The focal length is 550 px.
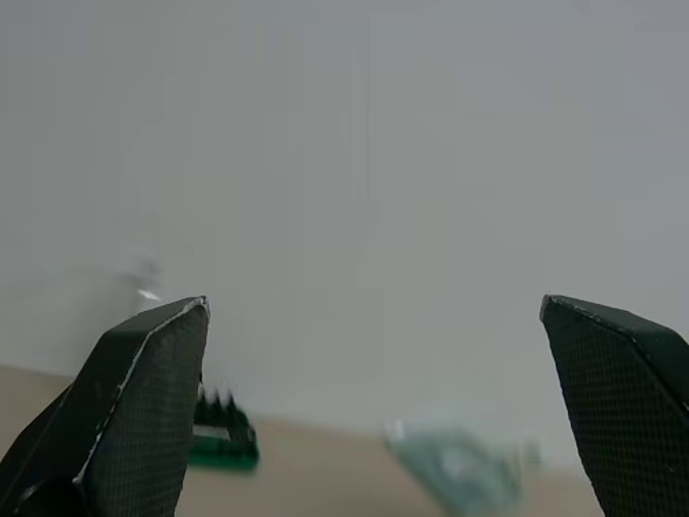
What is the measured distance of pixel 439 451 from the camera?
712mm

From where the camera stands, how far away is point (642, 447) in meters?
0.071

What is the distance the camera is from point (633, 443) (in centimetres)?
7.3

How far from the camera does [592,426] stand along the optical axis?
85 millimetres

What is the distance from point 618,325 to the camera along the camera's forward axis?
8.0 centimetres

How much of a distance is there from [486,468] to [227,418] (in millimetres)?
351

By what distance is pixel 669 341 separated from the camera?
7.4cm

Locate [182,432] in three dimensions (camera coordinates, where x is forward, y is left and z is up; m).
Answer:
(0.084, 0.026, -0.028)

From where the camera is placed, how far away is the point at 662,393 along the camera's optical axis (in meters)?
0.067

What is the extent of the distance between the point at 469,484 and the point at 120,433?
671 mm

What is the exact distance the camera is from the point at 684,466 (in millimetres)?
63

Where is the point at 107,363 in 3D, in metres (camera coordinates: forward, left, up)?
(0.067, 0.030, -0.013)

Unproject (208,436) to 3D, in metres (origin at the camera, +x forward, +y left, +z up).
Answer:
(0.528, 0.134, -0.176)

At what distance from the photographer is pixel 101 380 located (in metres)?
0.064
